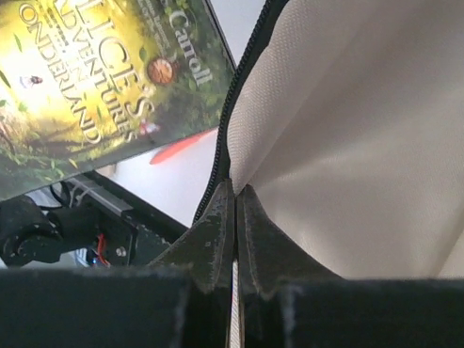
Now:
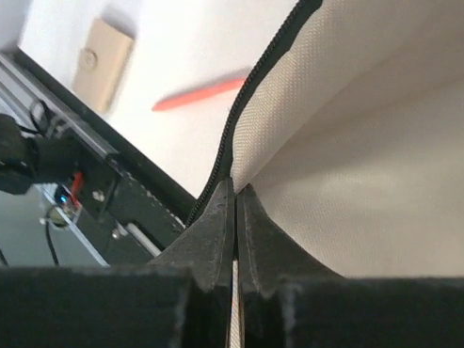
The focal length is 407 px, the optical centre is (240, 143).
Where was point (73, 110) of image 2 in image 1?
[88, 177]
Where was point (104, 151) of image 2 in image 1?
[118, 210]
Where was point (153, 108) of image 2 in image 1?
[151, 161]
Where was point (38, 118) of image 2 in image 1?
[59, 193]
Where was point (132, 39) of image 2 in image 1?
hidden
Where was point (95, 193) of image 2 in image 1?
[118, 250]
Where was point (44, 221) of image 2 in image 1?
hidden
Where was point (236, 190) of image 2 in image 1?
on the gripper
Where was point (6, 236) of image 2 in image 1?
hidden
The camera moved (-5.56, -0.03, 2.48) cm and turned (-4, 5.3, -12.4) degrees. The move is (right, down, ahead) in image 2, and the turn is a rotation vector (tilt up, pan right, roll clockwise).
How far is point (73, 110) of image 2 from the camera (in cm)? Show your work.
Same point in image 1: (88, 177)
Lens distortion: small
Without the rotation = (88, 177) rotated by (4, -5.3, 12.4) degrees = (43, 111)
Disparity in x = 43 - 73 = -30 px
Pixels from centre = 43 - 240 = -197 px
Depth = (focal length * move right - pixels from centre * move ahead) / disparity = (407 * (-5.56) - (-197) * 2.48) / (-30) = (-2262.92 - (-488.56)) / (-30) = -1774.36 / (-30) = 59.1 cm
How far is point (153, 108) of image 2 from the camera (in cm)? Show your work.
Same point in image 1: (151, 161)
Lens distortion: small
Without the rotation = (151, 161) rotated by (4, -5.3, 12.4) degrees = (112, 109)
Disparity in x = 112 - 153 = -41 px
Pixels from centre = 112 - 240 = -128 px
Depth = (focal length * move right - pixels from centre * move ahead) / disparity = (407 * (-5.56) - (-128) * 2.48) / (-41) = (-2262.92 - (-317.44)) / (-41) = -1945.48 / (-41) = 47.5 cm
